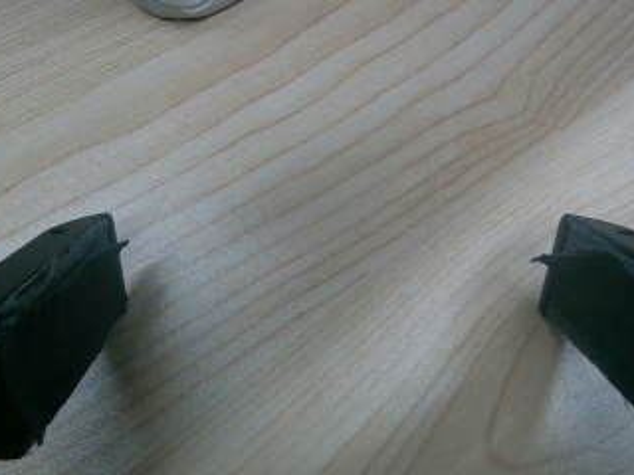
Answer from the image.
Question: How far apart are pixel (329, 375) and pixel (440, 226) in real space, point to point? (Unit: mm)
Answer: That's roughly 46 millimetres.

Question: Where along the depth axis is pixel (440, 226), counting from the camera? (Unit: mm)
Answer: Roughly 111 millimetres.

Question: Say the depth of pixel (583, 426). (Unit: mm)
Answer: 94 millimetres or so.

